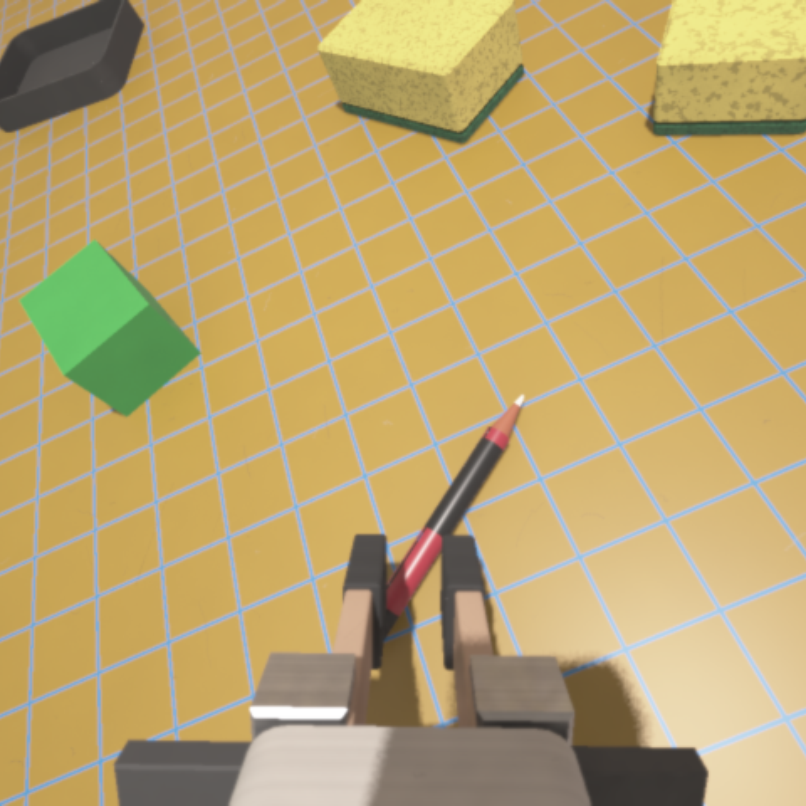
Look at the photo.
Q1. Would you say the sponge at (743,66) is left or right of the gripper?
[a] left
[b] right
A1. b

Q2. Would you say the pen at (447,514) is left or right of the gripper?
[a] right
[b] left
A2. a

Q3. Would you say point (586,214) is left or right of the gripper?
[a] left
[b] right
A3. b

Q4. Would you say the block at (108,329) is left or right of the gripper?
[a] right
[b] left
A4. b

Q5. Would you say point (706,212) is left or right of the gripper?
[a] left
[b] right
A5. b

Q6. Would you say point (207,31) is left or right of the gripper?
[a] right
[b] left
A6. b

